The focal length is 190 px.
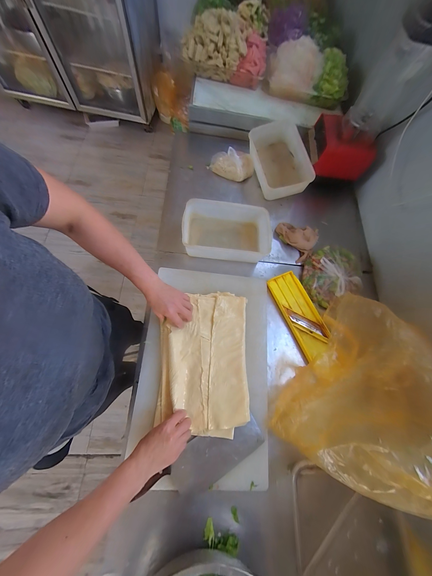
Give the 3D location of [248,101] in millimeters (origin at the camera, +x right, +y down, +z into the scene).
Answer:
(139, -795, 831)

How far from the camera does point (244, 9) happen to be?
816 millimetres

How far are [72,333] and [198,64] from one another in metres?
1.09

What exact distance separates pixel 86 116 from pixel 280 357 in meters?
2.27

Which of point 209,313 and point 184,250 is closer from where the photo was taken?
point 209,313

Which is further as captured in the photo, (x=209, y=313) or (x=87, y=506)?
(x=209, y=313)

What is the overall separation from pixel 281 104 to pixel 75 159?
1.70m

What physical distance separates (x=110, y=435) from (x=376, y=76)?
6.007 ft

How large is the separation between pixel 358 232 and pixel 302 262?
0.822 ft

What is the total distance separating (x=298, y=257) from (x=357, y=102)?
0.53m

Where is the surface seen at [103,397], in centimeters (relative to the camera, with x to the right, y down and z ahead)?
(-22.8, 22.3, 39.7)

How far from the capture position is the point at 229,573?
1.127 ft

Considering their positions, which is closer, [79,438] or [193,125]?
[193,125]

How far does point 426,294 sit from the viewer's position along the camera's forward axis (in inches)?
23.44

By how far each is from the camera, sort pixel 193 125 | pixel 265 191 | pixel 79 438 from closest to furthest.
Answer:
1. pixel 265 191
2. pixel 193 125
3. pixel 79 438

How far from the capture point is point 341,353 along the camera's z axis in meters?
0.54

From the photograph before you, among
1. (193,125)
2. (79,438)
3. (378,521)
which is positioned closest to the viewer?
(378,521)

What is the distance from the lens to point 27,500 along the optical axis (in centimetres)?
93.2

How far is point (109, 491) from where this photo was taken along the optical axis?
32.0 cm

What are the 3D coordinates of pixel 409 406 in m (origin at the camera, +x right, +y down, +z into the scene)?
(0.390, 0.240, 0.394)

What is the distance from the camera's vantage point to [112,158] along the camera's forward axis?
64.35 inches

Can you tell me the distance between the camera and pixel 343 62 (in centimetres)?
75.1

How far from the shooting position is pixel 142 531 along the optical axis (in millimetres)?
432
